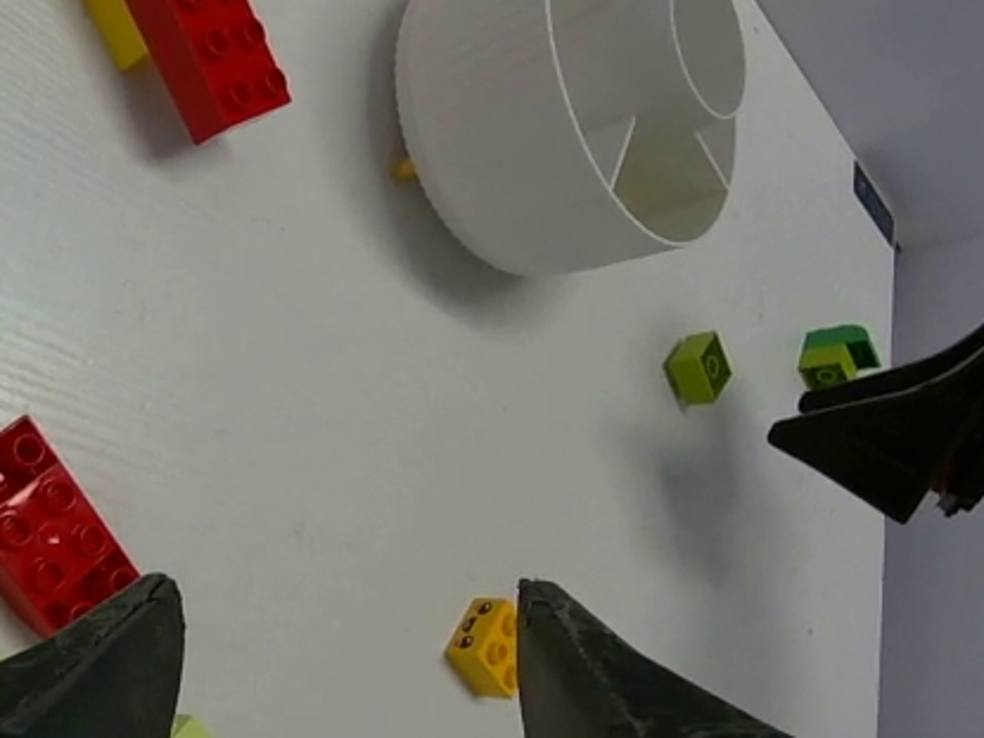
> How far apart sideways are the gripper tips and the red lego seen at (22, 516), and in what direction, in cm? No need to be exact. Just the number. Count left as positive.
9
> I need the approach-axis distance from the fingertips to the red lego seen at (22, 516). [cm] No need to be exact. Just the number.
8
